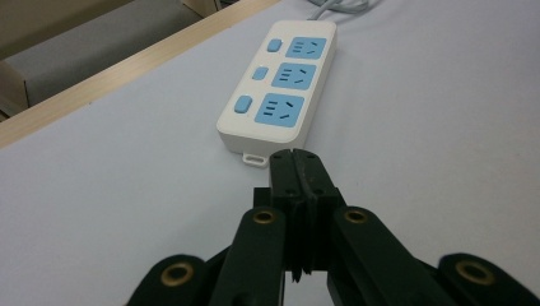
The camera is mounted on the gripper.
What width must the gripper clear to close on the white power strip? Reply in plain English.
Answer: Something like 0.075m.
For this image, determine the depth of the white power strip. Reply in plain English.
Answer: Estimated at 0.227m.
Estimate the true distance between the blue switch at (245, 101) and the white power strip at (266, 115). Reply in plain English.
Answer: My estimate is 0.025m.
